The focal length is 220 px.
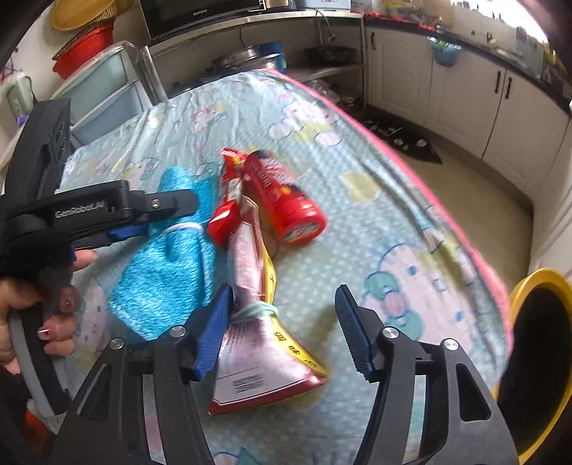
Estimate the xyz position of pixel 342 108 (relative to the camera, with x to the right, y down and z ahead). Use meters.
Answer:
(0.343, -0.743, 1.102)

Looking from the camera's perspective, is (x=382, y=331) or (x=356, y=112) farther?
(x=356, y=112)

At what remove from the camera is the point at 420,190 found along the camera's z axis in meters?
0.16

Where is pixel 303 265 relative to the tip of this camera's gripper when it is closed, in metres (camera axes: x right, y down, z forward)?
(0.012, -0.016, 0.014)

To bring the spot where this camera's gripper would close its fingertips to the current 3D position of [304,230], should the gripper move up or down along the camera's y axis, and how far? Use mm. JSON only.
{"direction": "up", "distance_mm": 40}

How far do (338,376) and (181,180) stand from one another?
0.18 meters

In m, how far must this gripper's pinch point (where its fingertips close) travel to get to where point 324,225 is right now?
0.05

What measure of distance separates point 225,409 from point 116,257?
7.41 inches

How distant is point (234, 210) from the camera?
0.498 feet

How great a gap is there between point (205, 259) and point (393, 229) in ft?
0.43

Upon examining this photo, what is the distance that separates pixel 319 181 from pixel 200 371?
166mm

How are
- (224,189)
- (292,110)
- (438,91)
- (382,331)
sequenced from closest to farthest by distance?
(382,331), (224,189), (292,110), (438,91)

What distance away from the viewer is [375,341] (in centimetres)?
6.9

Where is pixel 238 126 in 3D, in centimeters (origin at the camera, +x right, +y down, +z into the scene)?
(-6.0, -14.5, 26.3)

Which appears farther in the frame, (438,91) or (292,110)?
(438,91)

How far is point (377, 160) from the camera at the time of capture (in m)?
0.19

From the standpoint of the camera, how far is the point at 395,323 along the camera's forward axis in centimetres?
11.0

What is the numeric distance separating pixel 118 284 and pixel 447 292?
0.673 ft

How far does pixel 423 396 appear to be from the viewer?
7.9 cm

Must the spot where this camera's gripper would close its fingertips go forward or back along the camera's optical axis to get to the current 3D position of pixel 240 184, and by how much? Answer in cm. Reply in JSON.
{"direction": "forward", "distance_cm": 4.4}

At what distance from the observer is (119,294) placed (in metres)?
0.09

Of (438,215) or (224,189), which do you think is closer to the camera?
(438,215)

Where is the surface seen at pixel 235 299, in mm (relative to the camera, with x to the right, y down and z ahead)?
(-26, 34, 112)

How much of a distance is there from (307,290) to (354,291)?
1.16 inches

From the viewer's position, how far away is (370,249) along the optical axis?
0.464 feet

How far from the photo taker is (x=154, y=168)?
0.845ft

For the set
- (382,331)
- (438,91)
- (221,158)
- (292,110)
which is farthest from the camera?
(438,91)
